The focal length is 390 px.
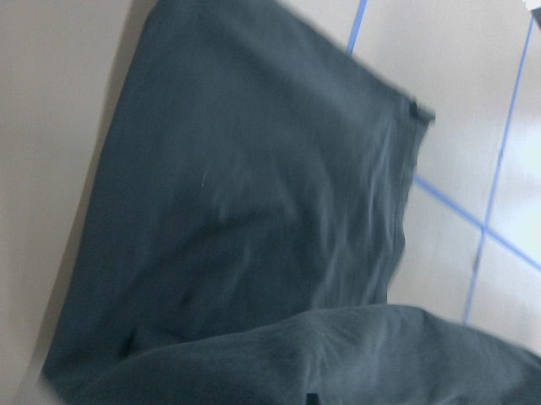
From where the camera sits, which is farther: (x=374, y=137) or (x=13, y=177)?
(x=374, y=137)

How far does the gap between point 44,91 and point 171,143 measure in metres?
0.090

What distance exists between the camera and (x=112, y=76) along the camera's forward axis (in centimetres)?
27.9

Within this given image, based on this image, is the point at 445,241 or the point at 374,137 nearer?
the point at 374,137

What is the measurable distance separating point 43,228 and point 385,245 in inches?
14.05

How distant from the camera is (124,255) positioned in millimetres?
288

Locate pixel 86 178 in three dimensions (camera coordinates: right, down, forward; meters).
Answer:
(-0.130, -0.019, 0.276)

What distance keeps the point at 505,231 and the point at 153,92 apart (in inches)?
26.57

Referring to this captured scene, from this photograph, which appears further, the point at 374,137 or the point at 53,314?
the point at 374,137

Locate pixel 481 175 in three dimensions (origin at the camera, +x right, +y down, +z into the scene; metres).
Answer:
(0.340, -0.047, 0.635)

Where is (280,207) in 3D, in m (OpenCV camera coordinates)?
(0.009, 0.003, 0.367)

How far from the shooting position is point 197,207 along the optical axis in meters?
0.319

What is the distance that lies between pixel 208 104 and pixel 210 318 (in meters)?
0.176

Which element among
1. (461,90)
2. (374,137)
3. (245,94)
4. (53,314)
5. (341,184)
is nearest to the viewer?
(53,314)

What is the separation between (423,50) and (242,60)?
28.6 centimetres

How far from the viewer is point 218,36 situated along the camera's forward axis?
1.039 ft

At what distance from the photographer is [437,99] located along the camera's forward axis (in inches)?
20.96

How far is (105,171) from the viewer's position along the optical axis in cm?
27.9

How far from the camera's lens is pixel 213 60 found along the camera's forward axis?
1.044 ft

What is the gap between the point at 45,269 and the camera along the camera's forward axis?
0.266m

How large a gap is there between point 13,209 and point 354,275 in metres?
0.326

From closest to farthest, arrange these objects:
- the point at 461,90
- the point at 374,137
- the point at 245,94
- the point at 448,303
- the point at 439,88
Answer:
the point at 245,94
the point at 374,137
the point at 439,88
the point at 461,90
the point at 448,303

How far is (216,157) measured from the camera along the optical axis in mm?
327
